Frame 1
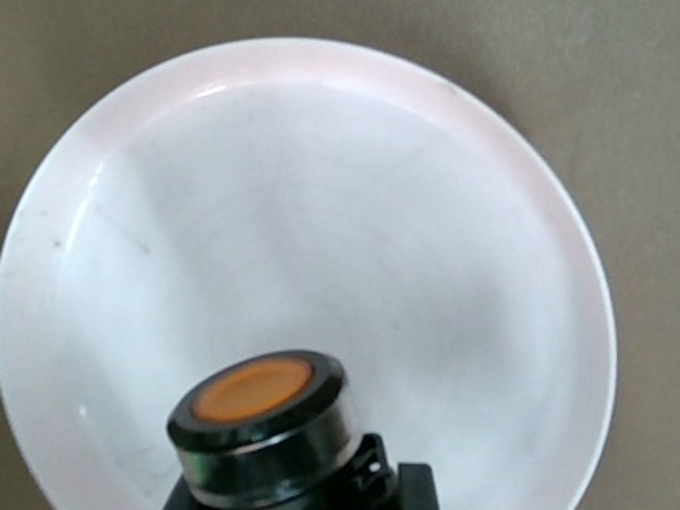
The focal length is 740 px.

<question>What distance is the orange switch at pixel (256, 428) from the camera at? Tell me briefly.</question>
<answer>I'd estimate 127 mm.</answer>
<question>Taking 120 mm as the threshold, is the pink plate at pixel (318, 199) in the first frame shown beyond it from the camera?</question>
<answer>yes</answer>
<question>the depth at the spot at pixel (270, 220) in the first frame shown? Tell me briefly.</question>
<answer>I'd estimate 226 mm.</answer>
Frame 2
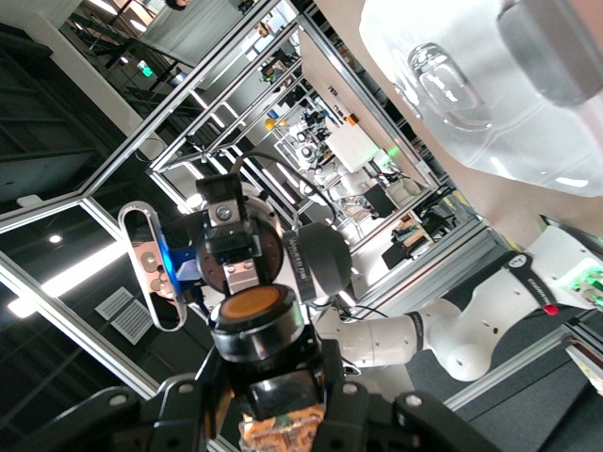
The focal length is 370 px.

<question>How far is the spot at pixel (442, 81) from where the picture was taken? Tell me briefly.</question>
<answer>338 mm from the camera.</answer>
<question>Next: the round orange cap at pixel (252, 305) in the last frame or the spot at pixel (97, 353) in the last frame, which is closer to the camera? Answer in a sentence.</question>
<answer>The round orange cap at pixel (252, 305) in the last frame is closer to the camera.</answer>
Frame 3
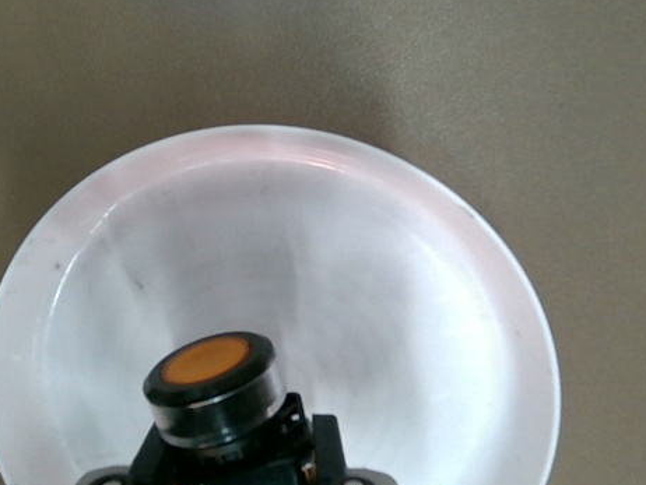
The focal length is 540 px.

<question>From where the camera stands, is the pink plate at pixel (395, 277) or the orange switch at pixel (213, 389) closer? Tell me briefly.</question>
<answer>The closer one is the orange switch.</answer>
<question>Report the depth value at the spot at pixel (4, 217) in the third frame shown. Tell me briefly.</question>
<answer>About 177 mm.</answer>
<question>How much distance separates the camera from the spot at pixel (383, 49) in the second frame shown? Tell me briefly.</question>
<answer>Maybe 419 mm.</answer>
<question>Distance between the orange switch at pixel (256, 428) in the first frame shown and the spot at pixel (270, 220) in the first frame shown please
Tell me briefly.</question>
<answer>It comes to 107 mm.</answer>
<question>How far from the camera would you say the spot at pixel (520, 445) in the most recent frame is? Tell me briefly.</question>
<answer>The depth is 181 mm.</answer>
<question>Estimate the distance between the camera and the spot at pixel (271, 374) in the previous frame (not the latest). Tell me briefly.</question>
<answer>The depth is 132 mm.</answer>
